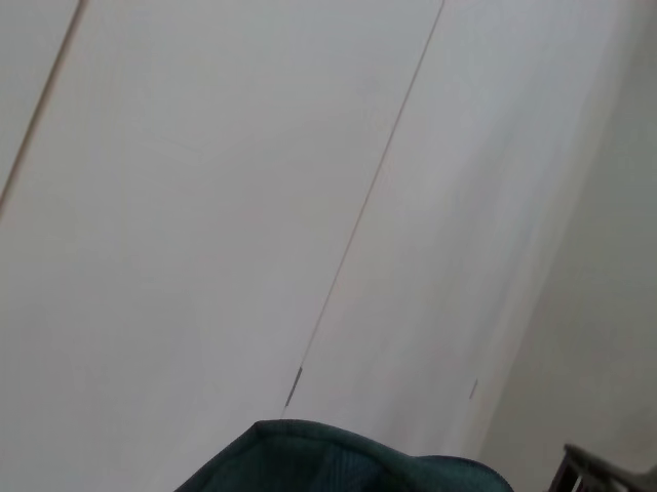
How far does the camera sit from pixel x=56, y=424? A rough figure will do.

Estimated at 39 centimetres.

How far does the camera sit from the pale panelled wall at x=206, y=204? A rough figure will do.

Estimated at 44 centimetres.

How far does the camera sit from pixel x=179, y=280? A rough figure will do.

Estimated at 44 centimetres.

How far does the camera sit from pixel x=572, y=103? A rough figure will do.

Estimated at 117 centimetres.

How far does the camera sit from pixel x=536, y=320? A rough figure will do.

Estimated at 151 centimetres.

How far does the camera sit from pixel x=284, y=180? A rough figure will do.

Estimated at 50 centimetres.

